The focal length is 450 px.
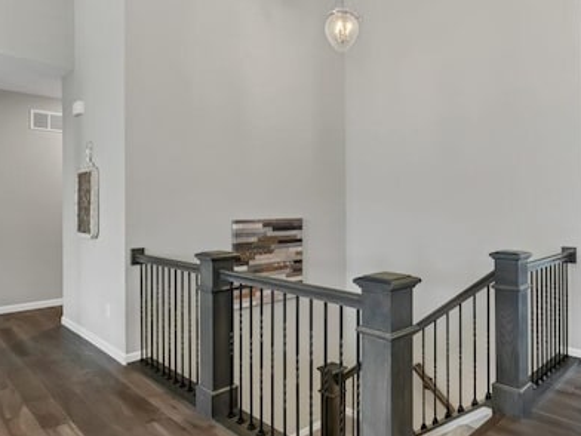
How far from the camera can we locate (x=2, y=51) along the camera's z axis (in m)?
4.46

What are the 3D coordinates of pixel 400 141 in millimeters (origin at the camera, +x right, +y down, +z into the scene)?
(1297, -890, 5060)

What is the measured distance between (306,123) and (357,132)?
0.73 metres

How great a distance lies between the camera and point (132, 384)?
3.52 meters

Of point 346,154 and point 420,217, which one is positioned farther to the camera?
point 346,154

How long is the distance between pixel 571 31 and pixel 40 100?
6.14m

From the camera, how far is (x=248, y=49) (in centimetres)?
476

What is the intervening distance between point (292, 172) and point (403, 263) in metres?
1.66

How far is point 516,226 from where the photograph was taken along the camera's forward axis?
3986 millimetres

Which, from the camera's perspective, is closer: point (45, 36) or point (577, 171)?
point (577, 171)

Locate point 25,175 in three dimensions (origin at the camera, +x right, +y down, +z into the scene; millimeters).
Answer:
(-3255, -536, 6048)

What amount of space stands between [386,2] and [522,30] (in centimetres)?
187

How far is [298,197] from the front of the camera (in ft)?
17.3

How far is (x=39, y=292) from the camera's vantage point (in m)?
6.17

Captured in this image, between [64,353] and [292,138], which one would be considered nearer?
[64,353]

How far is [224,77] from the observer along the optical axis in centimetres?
457

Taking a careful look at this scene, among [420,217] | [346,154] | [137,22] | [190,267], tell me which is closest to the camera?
[190,267]

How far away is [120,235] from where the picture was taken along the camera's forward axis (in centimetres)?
405

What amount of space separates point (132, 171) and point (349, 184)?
2743mm

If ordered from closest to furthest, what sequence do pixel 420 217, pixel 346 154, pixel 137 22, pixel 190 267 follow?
pixel 190 267, pixel 137 22, pixel 420 217, pixel 346 154

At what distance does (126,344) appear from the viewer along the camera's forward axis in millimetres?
4004

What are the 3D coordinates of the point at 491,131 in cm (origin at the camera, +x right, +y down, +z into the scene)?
(197, -85, 414)

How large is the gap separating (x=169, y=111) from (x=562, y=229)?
3643 mm
